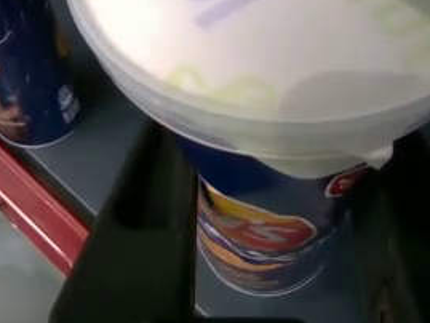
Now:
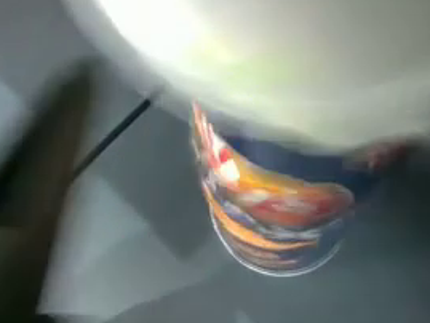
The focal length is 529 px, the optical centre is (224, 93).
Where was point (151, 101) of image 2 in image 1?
out of view
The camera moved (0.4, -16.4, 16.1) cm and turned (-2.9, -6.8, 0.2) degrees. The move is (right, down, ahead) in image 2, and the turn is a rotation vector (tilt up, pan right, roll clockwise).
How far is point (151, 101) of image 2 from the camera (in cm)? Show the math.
Same point in image 1: out of view, so can't triangulate
Estimated depth ≈ 29.8 cm
